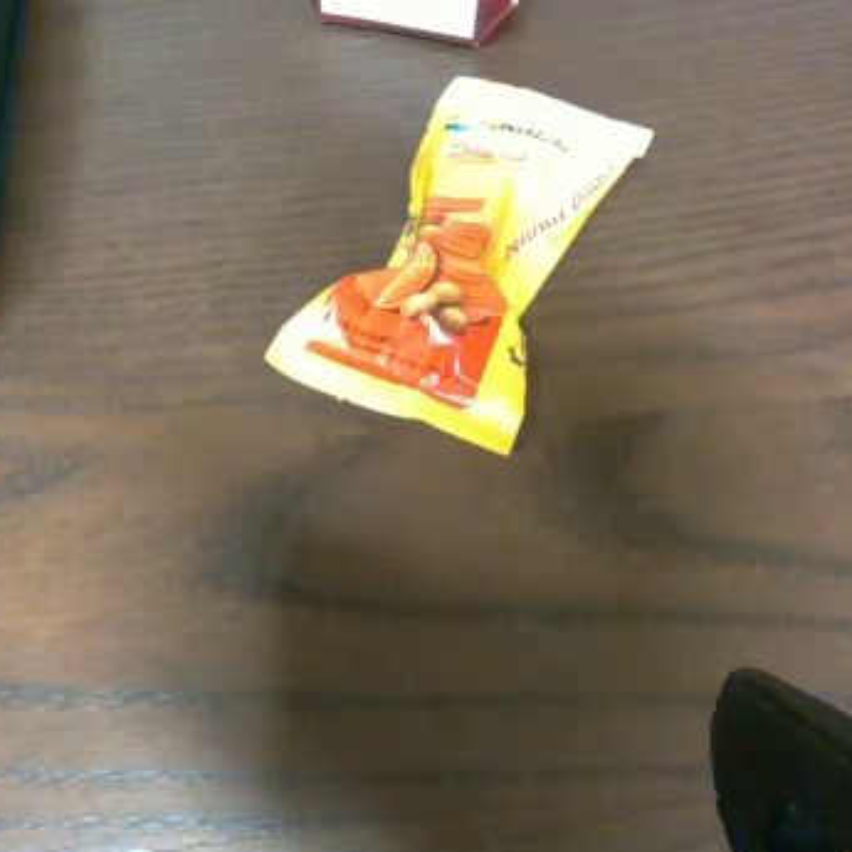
The yellow snack packet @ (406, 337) sideways from the fingers: how far in inches? Return JSON. Use signs: + is left.
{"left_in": -0.9}
Am I supposed to move up or down in my camera frame to point at the yellow snack packet? Return JSON.
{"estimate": "up"}
What is the distance between the camera and the yellow snack packet in inches? Return JSON.
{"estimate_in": 7.7}
